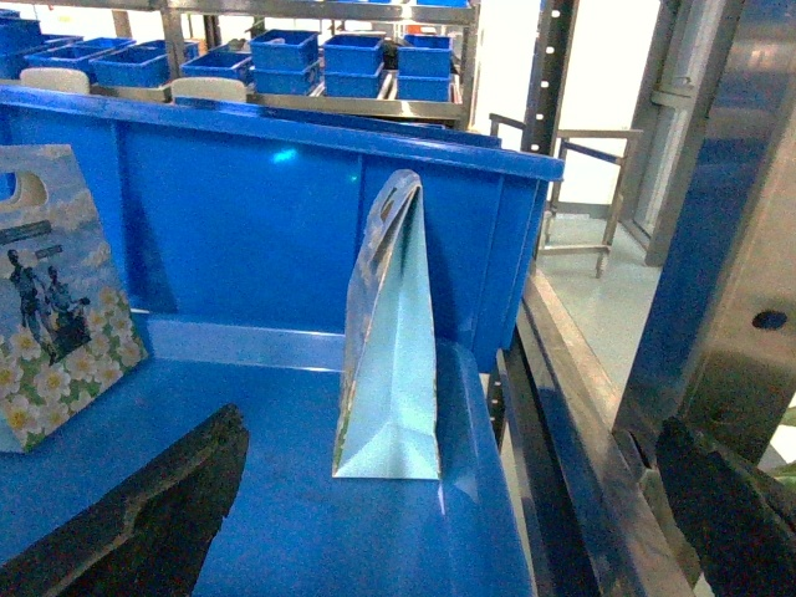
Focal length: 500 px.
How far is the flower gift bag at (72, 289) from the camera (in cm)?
31.2
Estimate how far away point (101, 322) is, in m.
0.324
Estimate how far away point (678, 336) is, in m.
0.220
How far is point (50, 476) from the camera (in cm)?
25.4
